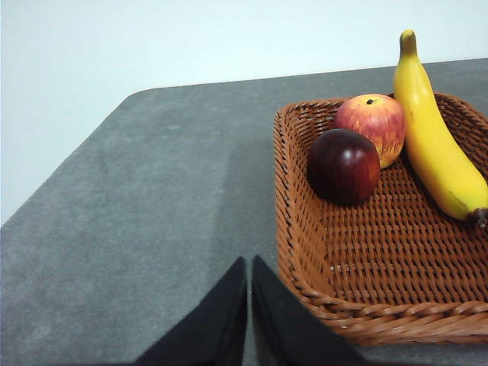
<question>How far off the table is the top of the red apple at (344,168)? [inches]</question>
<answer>2.8 inches</answer>
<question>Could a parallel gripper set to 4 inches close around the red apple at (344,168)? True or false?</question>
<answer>true</answer>
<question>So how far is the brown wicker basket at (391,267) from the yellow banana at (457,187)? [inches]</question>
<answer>3.3 inches</answer>
